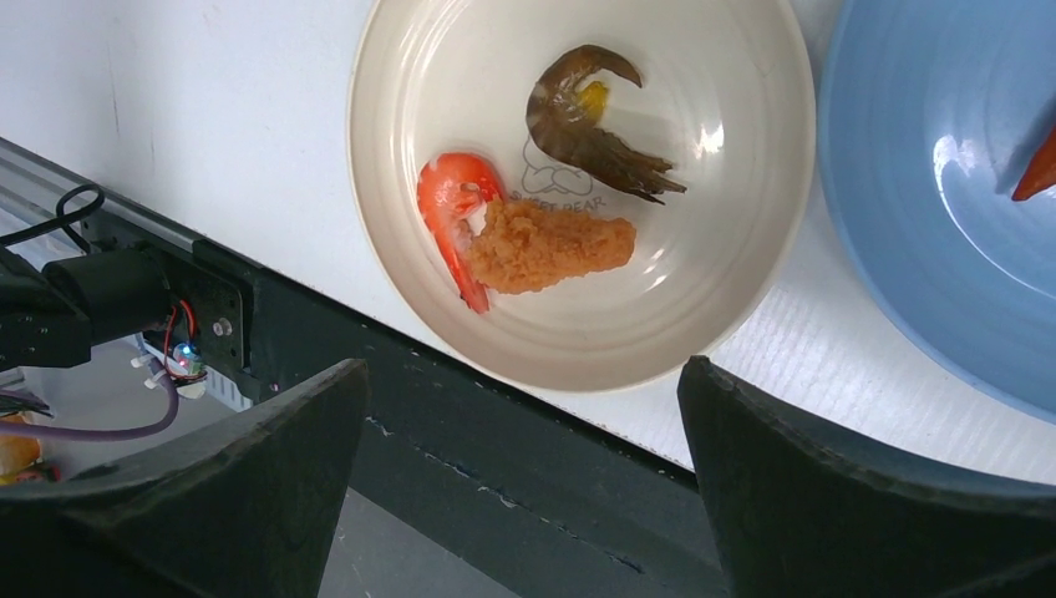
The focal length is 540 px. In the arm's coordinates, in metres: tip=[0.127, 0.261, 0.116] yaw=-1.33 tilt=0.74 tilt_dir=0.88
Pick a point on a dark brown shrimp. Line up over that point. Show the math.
Dark brown shrimp: at (579, 118)
Going straight down, the gripper lands at: (636, 284)
Error right in the image ≈ -0.026 m
Error up in the image ≈ 0.068 m
Image right, in the arm's axes = (cos(yaw), sin(yaw)) = (cos(-1.33), sin(-1.33)) = (0.238, -0.971)
Image up, in the arm's axes = (-sin(yaw), cos(yaw)) = (0.971, 0.238)
Move = error right · image right + error up · image up = -0.026 · (0.238, -0.971) + 0.068 · (0.971, 0.238) = (0.060, 0.041) m
Target = tip + move = (0.127, 0.261) + (0.060, 0.041) = (0.187, 0.302) m
Length of the move = √(0.060² + 0.041²) = 0.073 m
Lined up already (within 0.02 m)? 0.073 ≥ 0.02, so no
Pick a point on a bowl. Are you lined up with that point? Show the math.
Bowl: at (412, 75)
Going straight down, the gripper lands at: (636, 284)
Error right in the image ≈ -0.109 m
Error up in the image ≈ 0.089 m
Image right, in the arm's axes = (cos(yaw), sin(yaw)) = (cos(-1.33), sin(-1.33)) = (0.238, -0.971)
Image up, in the arm's axes = (-sin(yaw), cos(yaw)) = (0.971, 0.238)
Move = error right · image right + error up · image up = -0.109 · (0.238, -0.971) + 0.089 · (0.971, 0.238) = (0.060, 0.127) m
Target = tip + move = (0.127, 0.261) + (0.060, 0.127) = (0.187, 0.388) m
Length of the move = √(0.060² + 0.127²) = 0.140 m
Lined up (within 0.02 m)? 0.140 ≥ 0.02, so no
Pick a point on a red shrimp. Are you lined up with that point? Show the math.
Red shrimp: at (452, 206)
Going straight down, the gripper lands at: (636, 284)
Error right in the image ≈ -0.088 m
Error up in the image ≈ 0.030 m
Image right, in the arm's axes = (cos(yaw), sin(yaw)) = (cos(-1.33), sin(-1.33)) = (0.238, -0.971)
Image up, in the arm's axes = (-sin(yaw), cos(yaw)) = (0.971, 0.238)
Move = error right · image right + error up · image up = -0.088 · (0.238, -0.971) + 0.030 · (0.971, 0.238) = (0.008, 0.093) m
Target = tip + move = (0.127, 0.261) + (0.008, 0.093) = (0.135, 0.354) m
Length of the move = √(0.008² + 0.093²) = 0.093 m
Lined up (within 0.02 m)? 0.093 ≥ 0.02, so no
